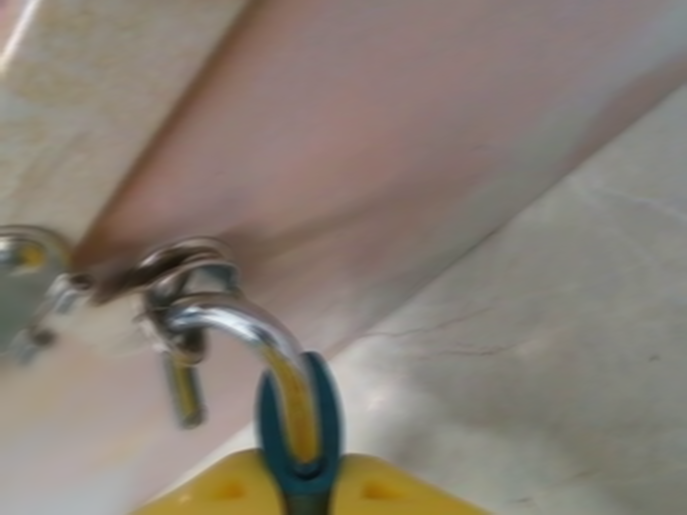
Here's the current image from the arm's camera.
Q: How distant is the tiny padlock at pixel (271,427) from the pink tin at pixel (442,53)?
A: Estimated: 5.2 centimeters.
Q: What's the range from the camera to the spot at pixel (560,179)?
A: 10.9 centimeters, roughly.
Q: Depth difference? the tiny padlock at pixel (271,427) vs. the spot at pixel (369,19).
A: It's 2.9 centimeters farther away.
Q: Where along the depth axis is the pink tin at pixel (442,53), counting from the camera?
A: About 7.0 centimeters from the camera.
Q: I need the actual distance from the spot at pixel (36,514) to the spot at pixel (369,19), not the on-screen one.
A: Around 13.5 centimeters.
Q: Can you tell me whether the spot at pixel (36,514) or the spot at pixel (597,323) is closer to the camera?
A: Going with the spot at pixel (597,323).
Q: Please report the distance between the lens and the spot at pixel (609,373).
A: 10.1 centimeters from the camera.
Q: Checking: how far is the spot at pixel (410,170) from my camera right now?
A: 8.6 centimeters or so.
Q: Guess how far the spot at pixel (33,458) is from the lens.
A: Estimated at 11.7 centimeters.
